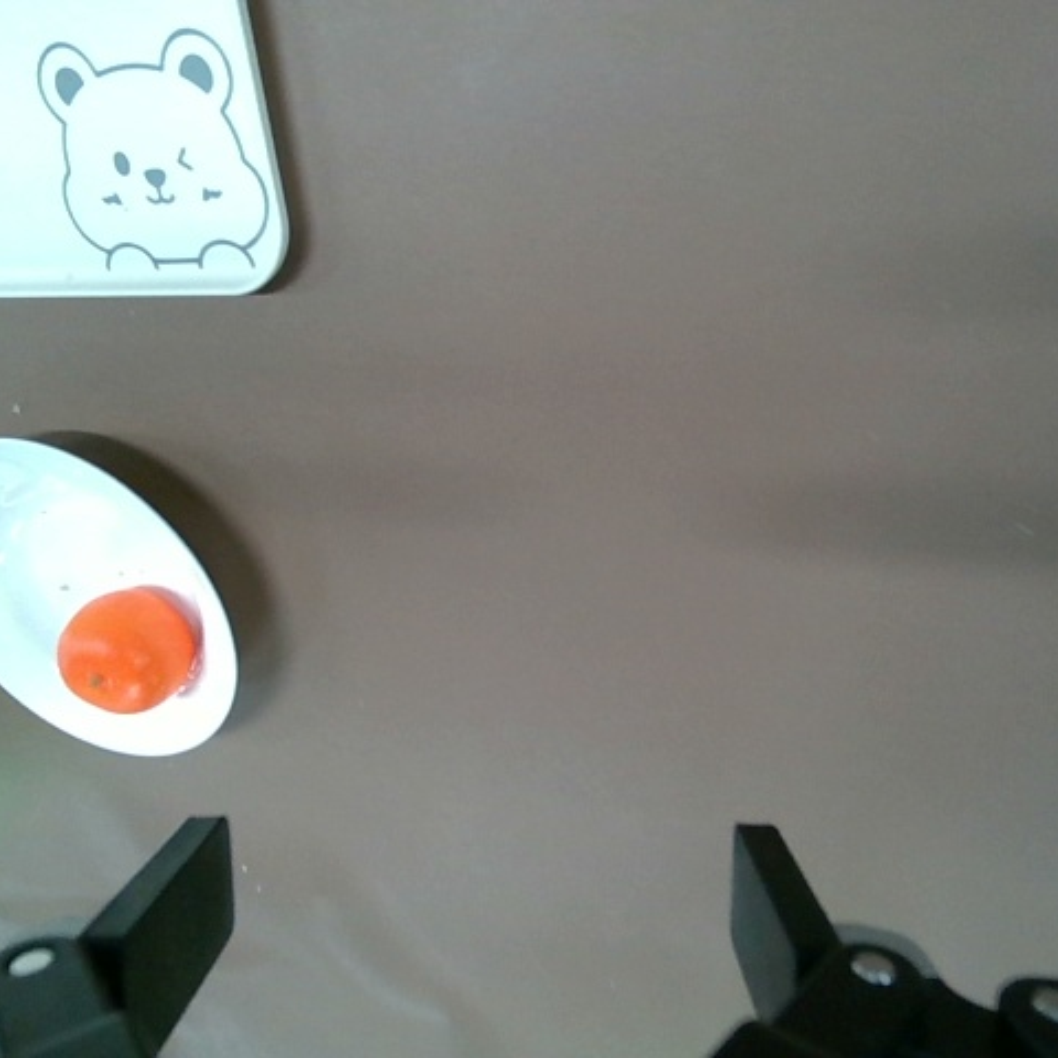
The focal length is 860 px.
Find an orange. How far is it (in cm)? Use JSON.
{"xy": [128, 649], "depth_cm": 49.5}
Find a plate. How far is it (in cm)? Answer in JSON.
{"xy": [1, 541], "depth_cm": 54.0}
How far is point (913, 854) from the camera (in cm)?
46.2
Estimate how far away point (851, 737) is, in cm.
43.9
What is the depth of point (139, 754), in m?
0.623
